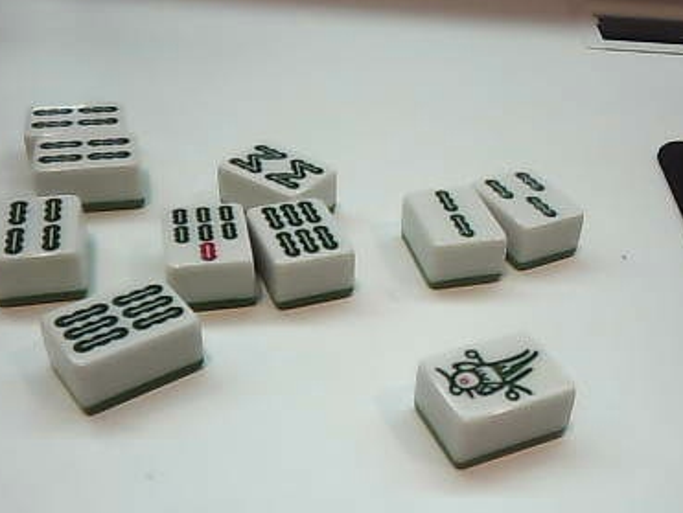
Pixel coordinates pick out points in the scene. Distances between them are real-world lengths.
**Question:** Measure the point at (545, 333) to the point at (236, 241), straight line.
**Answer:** 12.5 cm

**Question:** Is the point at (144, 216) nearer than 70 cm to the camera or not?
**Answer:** Yes

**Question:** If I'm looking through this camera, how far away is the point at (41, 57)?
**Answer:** 52.3 cm

